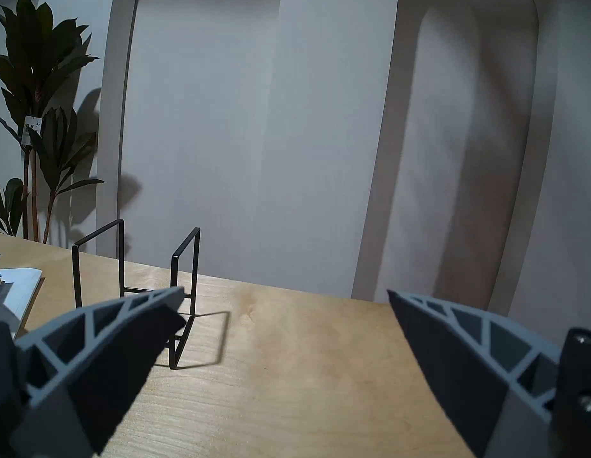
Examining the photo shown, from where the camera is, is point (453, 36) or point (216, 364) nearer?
point (216, 364)

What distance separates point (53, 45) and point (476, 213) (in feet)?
6.860

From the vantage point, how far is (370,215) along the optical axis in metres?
1.565

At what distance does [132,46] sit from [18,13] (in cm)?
60.2

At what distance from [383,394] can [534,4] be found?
1977 millimetres

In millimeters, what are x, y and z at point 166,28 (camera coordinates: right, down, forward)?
(-655, -1007, 1400)

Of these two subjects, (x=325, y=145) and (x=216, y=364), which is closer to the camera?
(x=216, y=364)

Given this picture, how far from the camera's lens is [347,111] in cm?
127.6

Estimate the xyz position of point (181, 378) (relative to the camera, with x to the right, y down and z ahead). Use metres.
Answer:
(-0.127, 0.169, 0.339)

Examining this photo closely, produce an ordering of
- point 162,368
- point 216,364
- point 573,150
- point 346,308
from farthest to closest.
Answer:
point 573,150
point 346,308
point 216,364
point 162,368

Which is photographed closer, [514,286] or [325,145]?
[325,145]

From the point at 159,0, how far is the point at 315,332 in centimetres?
175.2

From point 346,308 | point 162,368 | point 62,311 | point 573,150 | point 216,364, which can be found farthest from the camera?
point 573,150

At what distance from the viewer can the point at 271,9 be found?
4.431 feet

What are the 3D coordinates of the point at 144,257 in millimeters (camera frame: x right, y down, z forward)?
(-842, 169, 1688)

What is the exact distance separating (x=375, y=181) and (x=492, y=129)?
0.641 meters

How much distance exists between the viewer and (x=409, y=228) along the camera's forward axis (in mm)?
1572

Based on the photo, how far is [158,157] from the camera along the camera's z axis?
5.105 ft

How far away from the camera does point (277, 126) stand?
4.292ft

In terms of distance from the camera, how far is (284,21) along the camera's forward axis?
120.3 centimetres

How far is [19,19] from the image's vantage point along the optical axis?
0.900 m

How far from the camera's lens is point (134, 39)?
141.9 centimetres

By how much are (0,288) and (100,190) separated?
3.992 ft
